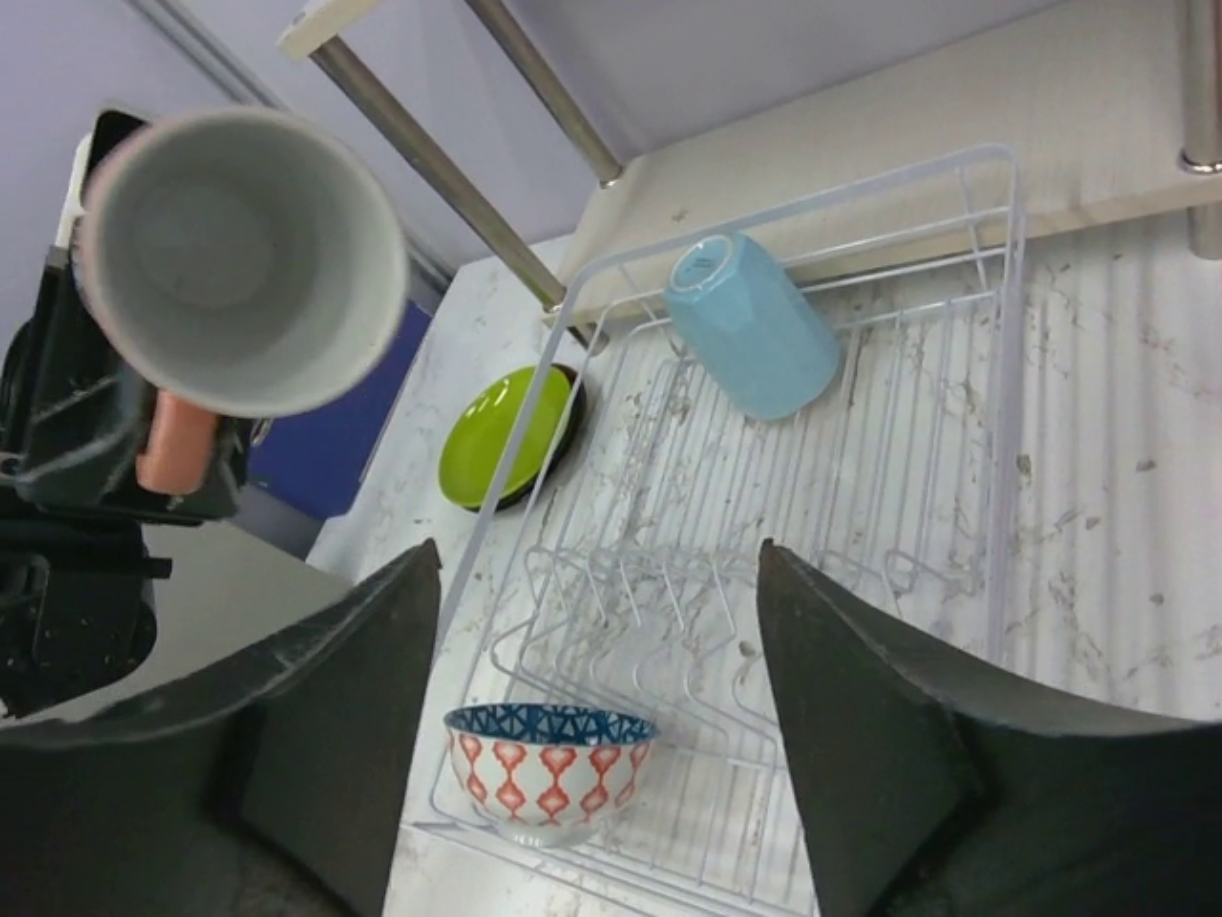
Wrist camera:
The dish rack at (884, 482) is the target; the vertical direction the patterned bowl at (545, 768) needs to travel in the image is up.
Sliding the dish rack at (884, 482) over to the light blue cup would move it in the image in this vertical direction: up.
from the camera's view, the dish rack at (884, 482) is, relative to the patterned bowl at (545, 768), on the right.
